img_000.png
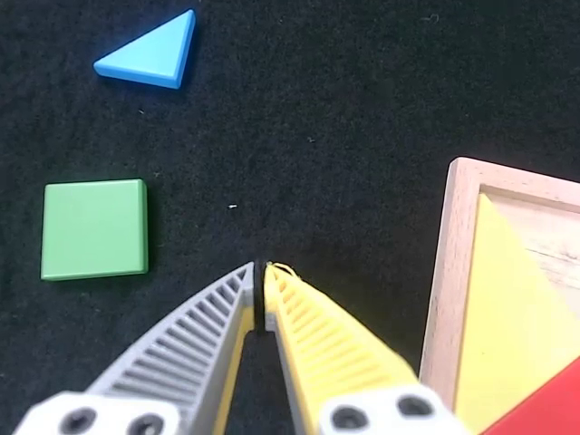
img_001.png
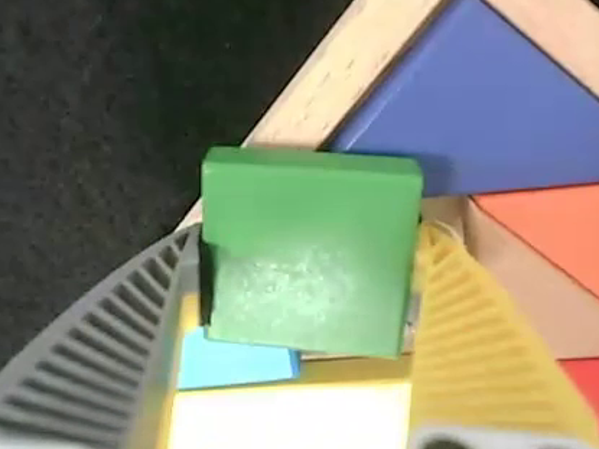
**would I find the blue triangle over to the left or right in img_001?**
right

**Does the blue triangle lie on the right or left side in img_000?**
left

